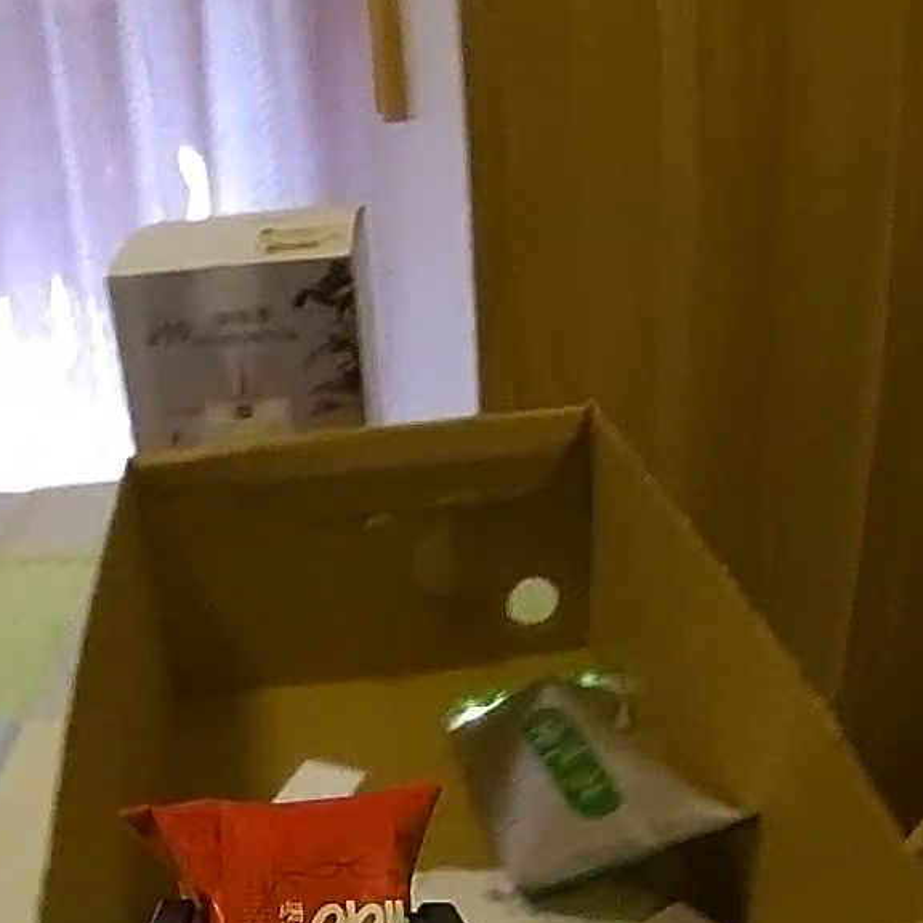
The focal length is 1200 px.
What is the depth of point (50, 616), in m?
0.675
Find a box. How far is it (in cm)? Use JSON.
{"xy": [231, 313], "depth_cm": 61.9}
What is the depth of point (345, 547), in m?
0.547
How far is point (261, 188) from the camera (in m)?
1.498
